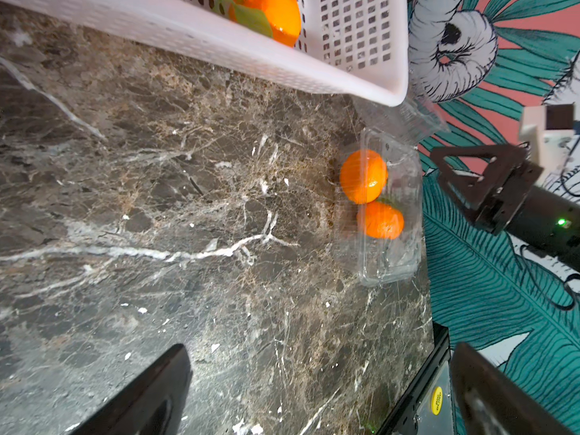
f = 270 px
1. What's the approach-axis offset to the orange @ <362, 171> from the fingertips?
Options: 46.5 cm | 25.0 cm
25.0 cm
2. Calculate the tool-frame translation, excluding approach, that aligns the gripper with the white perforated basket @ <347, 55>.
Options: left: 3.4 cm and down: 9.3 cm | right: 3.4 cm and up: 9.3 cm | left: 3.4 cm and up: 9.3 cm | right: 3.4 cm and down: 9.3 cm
right: 3.4 cm and up: 9.3 cm
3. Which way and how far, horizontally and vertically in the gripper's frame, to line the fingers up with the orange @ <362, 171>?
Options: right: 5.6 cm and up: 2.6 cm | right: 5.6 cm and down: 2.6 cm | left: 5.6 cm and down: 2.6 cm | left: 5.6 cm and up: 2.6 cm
right: 5.6 cm and down: 2.6 cm
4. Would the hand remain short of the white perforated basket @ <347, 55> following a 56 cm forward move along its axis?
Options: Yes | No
No
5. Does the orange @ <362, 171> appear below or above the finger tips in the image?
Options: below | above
above
